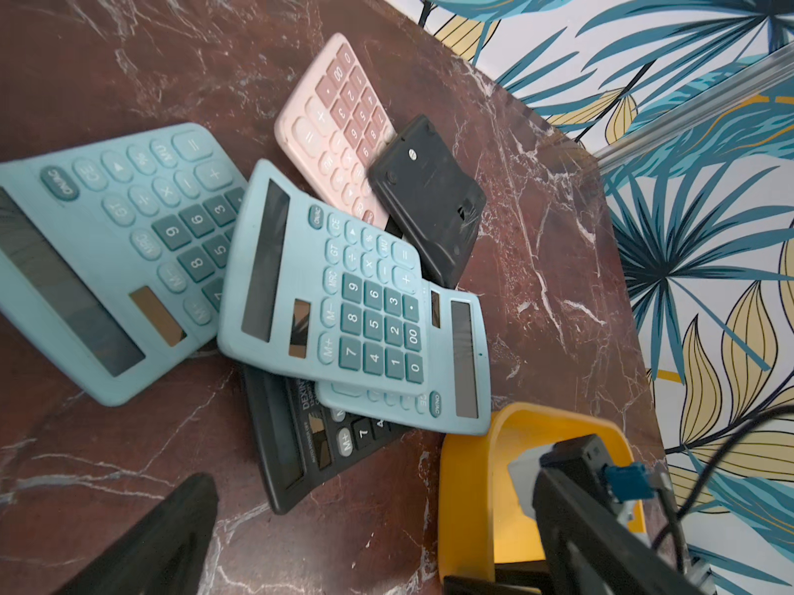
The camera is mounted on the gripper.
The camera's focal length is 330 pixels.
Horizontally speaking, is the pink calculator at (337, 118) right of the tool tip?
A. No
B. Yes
A.
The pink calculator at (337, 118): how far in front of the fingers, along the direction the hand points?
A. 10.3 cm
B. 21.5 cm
B.
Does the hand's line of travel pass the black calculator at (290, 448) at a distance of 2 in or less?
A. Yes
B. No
B.
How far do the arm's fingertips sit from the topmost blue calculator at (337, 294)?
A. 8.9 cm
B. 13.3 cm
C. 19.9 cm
B.
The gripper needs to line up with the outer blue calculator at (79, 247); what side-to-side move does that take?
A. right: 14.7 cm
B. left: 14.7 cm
B.
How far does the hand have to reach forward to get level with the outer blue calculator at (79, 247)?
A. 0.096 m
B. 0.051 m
A.
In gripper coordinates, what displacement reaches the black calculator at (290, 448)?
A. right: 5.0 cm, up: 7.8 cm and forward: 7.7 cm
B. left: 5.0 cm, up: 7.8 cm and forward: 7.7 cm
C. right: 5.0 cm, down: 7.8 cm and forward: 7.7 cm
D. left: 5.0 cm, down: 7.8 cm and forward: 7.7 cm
D.
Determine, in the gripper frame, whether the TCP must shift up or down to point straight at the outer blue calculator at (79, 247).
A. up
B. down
A.
